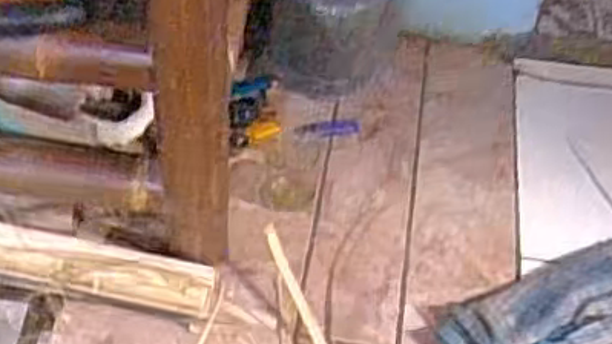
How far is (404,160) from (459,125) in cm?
11.0

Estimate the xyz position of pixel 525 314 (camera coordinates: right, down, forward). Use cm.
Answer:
(26.1, 17.0, 103.8)

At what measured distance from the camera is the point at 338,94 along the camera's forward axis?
49.15 inches

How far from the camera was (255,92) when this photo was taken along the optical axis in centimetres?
126.7

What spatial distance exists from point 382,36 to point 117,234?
52.2cm

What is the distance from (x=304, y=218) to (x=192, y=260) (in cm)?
16.6

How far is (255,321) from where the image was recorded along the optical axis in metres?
1.038

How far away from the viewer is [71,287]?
100.5 centimetres

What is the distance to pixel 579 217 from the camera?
1143mm

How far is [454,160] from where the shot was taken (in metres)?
1.222

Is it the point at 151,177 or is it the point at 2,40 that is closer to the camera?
the point at 2,40

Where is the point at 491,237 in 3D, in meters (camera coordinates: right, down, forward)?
(0.240, 0.086, 1.131)

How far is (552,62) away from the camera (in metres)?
1.361

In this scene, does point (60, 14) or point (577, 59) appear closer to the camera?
point (60, 14)

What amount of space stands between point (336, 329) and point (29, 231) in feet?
1.332

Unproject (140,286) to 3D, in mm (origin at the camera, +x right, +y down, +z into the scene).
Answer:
(-204, 140, 1030)

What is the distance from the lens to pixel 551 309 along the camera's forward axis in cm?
104.0

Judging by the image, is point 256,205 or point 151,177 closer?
point 151,177

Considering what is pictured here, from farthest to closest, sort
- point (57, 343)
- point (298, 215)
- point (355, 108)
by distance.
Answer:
point (355, 108) > point (298, 215) > point (57, 343)

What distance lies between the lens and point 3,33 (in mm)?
814

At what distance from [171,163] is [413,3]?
0.537 metres

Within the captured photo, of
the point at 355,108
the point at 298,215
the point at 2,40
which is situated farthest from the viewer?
the point at 355,108

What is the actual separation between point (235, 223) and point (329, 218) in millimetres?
124
